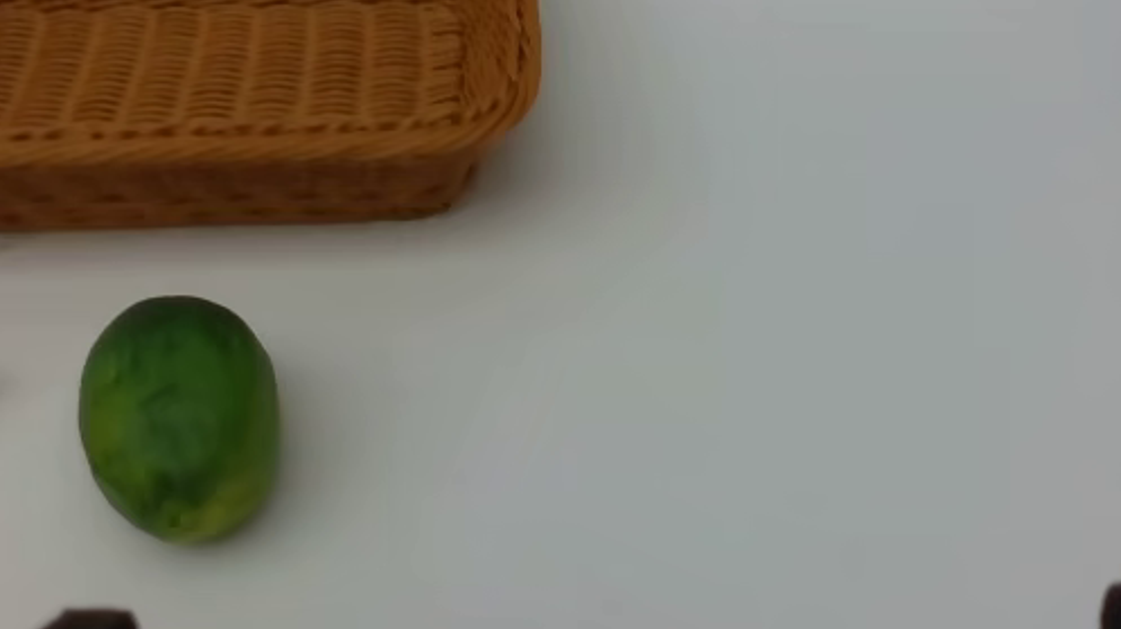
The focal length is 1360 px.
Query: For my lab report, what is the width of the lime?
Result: ~6.0 cm
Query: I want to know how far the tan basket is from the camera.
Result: ~51.6 cm
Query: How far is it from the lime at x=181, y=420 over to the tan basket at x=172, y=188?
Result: ~13.4 cm
